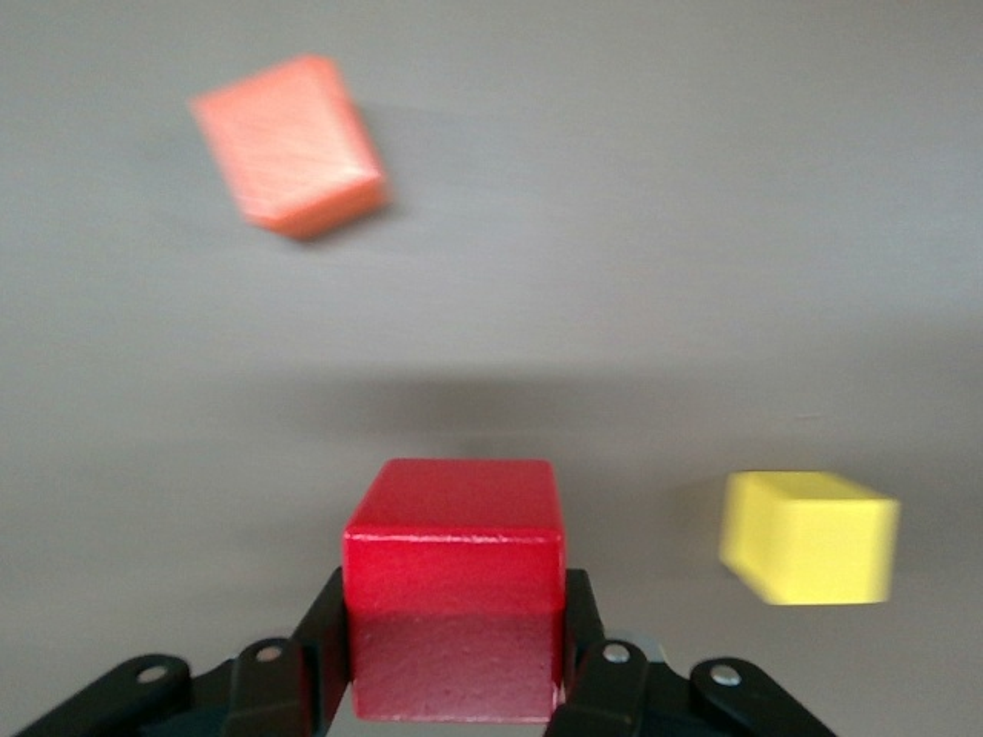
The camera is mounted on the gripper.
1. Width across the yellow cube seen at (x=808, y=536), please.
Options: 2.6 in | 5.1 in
2.6 in
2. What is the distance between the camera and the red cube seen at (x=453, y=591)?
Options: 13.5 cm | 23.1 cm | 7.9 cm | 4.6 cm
13.5 cm
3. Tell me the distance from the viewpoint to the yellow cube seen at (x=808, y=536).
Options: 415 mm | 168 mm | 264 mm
264 mm
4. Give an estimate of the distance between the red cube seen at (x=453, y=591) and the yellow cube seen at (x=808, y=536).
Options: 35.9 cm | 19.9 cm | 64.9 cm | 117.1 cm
19.9 cm
